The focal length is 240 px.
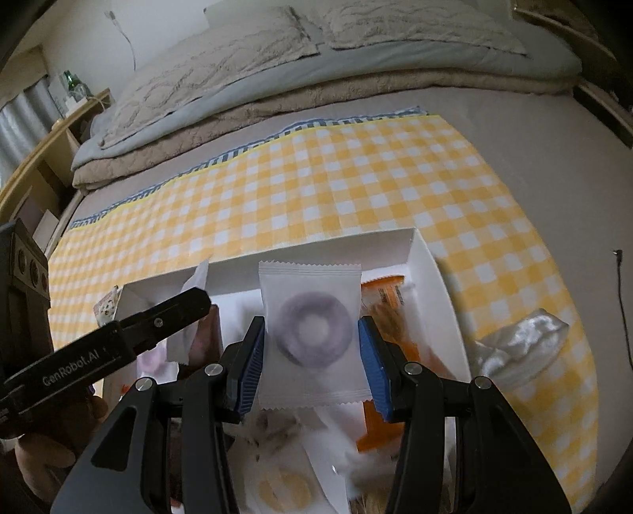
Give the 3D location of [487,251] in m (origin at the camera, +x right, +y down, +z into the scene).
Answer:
(0.181, -0.010, 0.204)

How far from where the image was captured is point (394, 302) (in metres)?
0.181

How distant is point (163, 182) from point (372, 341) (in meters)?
0.538

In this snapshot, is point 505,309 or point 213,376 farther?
point 505,309

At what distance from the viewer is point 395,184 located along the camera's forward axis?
0.914 ft

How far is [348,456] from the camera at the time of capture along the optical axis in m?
0.141

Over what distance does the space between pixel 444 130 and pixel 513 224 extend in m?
0.203

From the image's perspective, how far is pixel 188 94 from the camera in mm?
502

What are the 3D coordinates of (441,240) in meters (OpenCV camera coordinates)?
(0.134, -0.021, 0.225)

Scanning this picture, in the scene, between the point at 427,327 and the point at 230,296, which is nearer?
the point at 427,327

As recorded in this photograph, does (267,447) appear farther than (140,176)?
No

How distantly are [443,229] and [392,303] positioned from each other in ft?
0.374

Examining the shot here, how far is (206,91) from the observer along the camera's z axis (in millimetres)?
494

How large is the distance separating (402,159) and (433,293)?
21.1cm

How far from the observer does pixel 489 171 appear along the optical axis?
25.4 centimetres

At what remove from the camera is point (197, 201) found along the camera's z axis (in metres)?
0.348

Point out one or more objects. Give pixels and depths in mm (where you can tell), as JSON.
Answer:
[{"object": "orange packet", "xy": [386, 295], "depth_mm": 185}, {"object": "checked cloth", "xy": [355, 177], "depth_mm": 297}, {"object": "crumpled white wrapper", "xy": [518, 344]}, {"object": "white box", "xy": [431, 276], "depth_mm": 170}, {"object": "purple ring", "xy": [312, 332]}]

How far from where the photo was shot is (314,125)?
14.74 inches
